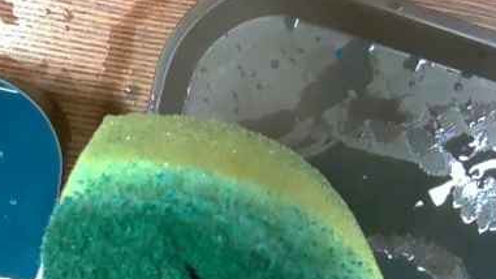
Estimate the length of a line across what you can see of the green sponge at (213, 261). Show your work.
True size ≈ 5.4 cm
Edges: (44, 273), (370, 250)
Size in pixels = √((370 − 44)² + (273 − 250)²) = 327 px
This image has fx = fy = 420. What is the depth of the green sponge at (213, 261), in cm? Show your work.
Distance = focal length × true size / size in pixels = 420 × 5.4 / 327 = 6.9 cm
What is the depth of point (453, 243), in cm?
19.8
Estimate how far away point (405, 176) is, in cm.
18.4
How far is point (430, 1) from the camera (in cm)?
16.4
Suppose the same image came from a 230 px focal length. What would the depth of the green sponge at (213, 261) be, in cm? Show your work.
Distance = focal length × true size / size in pixels = 230 × 5.4 / 327 = 3.8 cm
